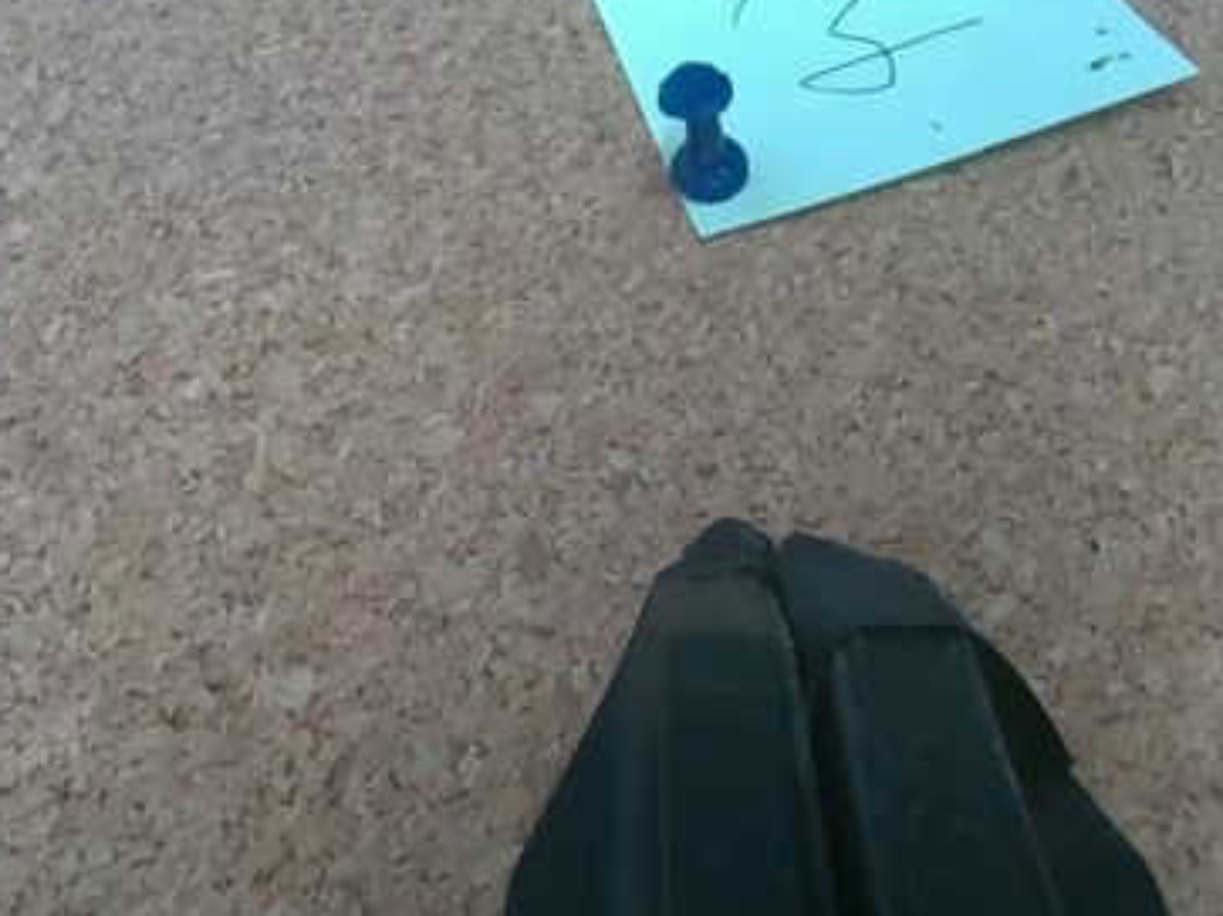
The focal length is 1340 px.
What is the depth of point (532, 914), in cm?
6.8
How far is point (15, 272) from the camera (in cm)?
13.4
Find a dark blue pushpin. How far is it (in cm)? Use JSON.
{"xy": [694, 92], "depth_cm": 12.2}
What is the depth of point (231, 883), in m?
0.101
